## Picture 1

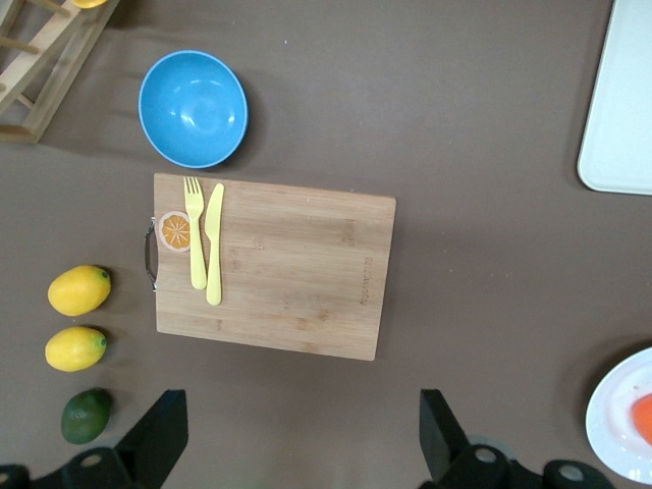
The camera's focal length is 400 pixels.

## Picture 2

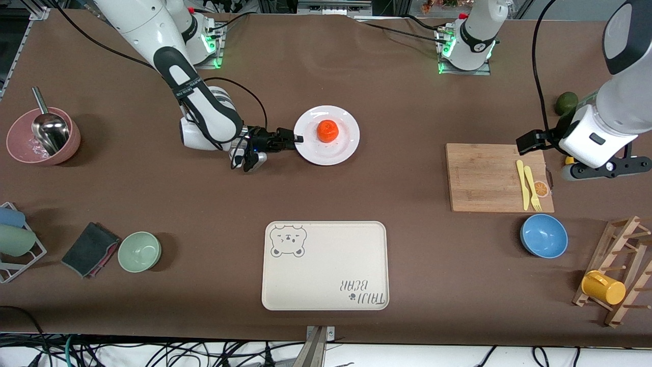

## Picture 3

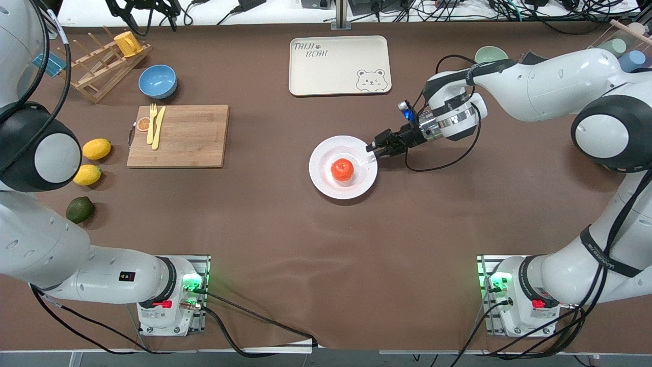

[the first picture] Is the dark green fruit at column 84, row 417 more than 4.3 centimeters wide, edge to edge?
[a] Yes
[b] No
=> a
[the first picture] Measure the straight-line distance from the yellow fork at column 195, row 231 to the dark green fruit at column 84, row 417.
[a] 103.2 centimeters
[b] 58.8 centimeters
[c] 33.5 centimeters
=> c
